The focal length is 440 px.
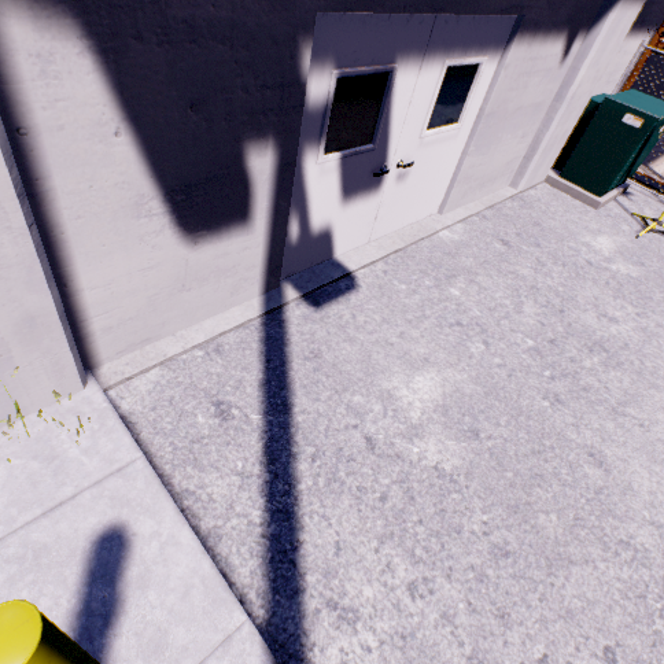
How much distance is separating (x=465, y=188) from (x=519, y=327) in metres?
2.41

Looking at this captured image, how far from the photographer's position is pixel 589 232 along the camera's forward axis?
695 cm

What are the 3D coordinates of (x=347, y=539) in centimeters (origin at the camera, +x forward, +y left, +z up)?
(312, -10, -143)

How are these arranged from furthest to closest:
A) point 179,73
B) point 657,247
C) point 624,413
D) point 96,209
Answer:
point 657,247 → point 624,413 → point 96,209 → point 179,73

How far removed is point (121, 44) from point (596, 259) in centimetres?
649

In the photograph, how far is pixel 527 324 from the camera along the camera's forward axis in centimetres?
509

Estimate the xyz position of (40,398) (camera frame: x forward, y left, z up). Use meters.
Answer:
(3.10, 2.06, -0.46)

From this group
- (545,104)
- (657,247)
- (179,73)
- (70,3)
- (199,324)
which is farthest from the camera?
(657,247)

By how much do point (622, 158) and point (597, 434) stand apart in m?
5.26

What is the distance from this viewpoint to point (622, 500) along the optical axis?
3750mm

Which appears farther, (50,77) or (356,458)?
(356,458)

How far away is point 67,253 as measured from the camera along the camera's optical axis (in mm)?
2754

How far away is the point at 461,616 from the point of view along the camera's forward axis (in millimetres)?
2939

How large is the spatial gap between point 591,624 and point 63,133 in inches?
175

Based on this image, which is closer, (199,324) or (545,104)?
(199,324)

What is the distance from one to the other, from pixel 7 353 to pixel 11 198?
1046 millimetres

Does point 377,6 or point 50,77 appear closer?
point 50,77

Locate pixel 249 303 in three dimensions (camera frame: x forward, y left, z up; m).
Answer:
(4.40, 0.84, 0.29)

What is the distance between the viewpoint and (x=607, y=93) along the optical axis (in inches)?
313

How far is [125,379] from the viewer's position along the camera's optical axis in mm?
3583

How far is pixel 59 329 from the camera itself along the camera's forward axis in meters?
2.83

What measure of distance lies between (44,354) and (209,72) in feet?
6.89

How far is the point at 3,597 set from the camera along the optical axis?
243 cm
